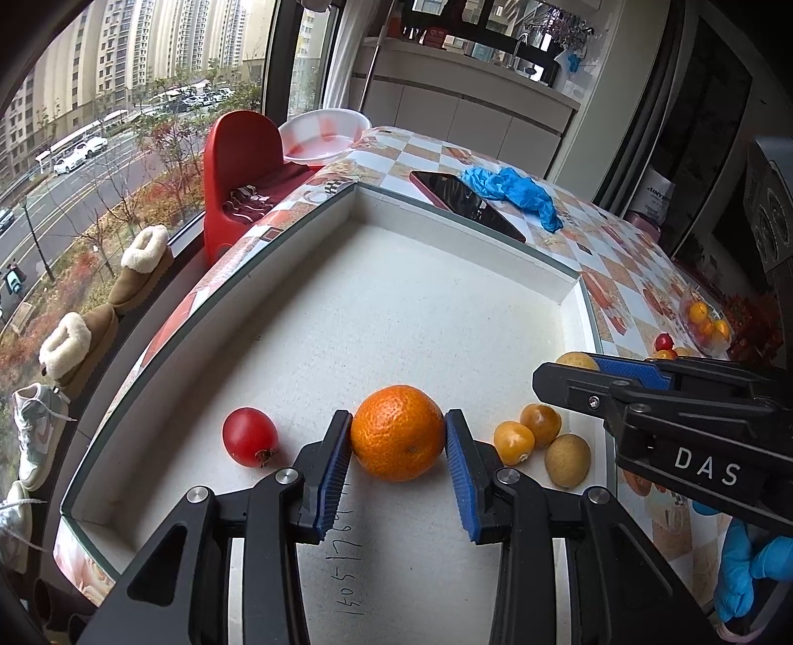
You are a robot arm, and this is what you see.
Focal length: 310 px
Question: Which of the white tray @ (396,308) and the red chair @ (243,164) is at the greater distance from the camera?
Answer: the red chair

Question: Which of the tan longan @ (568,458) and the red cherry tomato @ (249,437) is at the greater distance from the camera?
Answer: the tan longan

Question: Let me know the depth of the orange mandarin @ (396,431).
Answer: 9.8 cm

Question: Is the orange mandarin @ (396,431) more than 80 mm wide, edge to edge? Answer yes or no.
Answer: no

